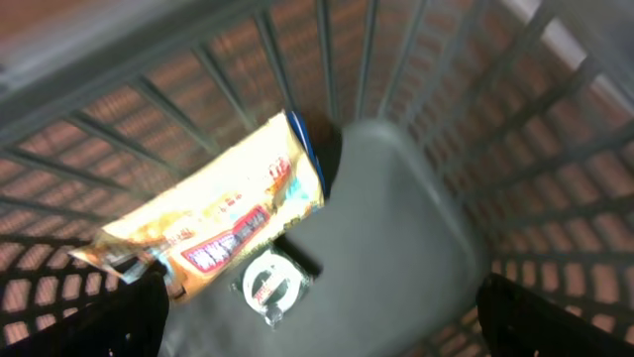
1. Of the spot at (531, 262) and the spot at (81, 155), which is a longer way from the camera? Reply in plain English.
As for the spot at (531, 262) and the spot at (81, 155), the farther away is the spot at (531, 262).
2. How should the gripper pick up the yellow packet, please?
Pinch it gently, without crushing it.
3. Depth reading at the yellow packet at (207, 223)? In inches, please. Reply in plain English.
The yellow packet at (207, 223) sits 11.0 inches from the camera.
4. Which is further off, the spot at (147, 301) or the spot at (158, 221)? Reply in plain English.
Of the spot at (147, 301) and the spot at (158, 221), the camera is farther from the spot at (158, 221).
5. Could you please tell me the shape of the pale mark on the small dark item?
Round, like a circle.
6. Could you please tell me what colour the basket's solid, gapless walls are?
They're grey, but slatted with gaps, not solid.
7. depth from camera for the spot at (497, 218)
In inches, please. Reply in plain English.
Along the camera's viewing axis, the spot at (497, 218) is 11.0 inches out.
